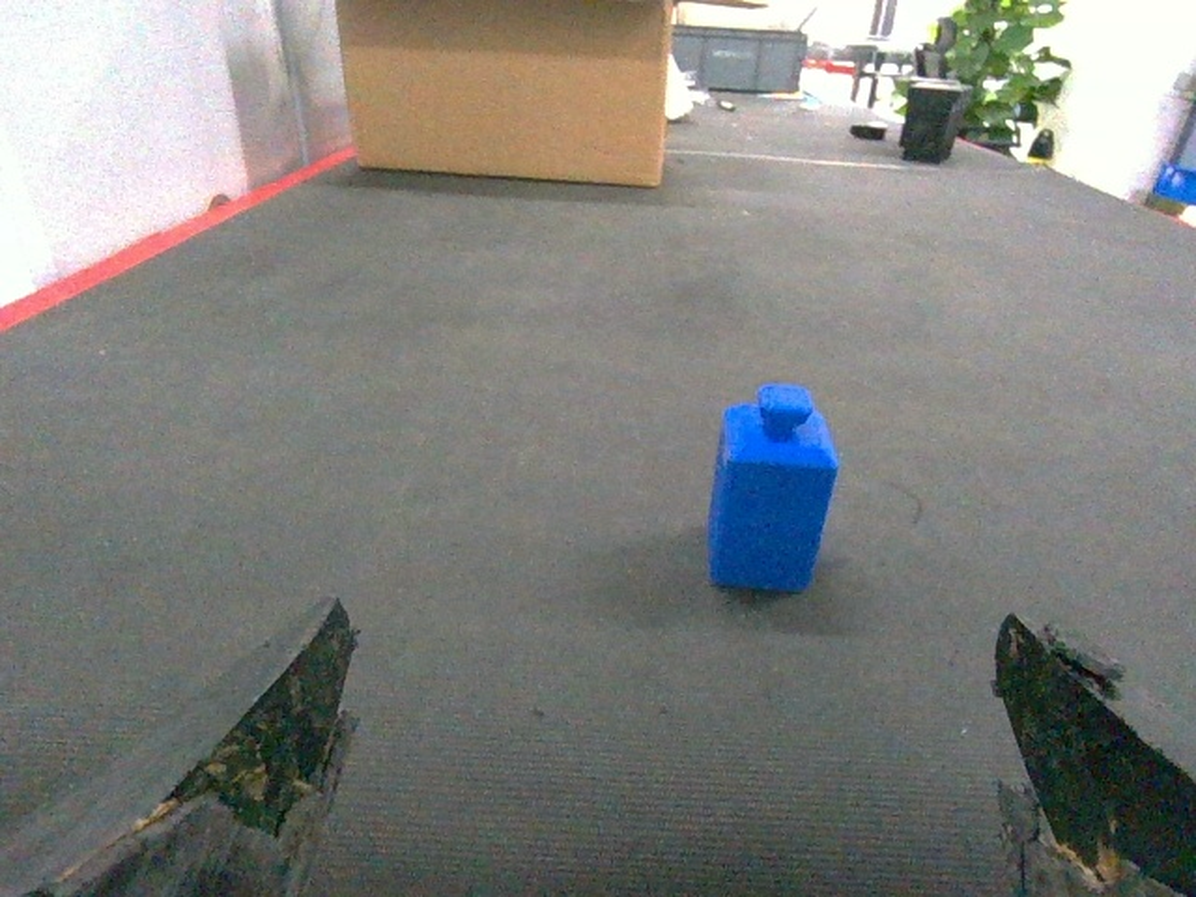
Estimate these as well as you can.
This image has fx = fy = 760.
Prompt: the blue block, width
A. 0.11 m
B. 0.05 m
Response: B

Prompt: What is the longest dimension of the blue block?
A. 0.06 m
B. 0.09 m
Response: B

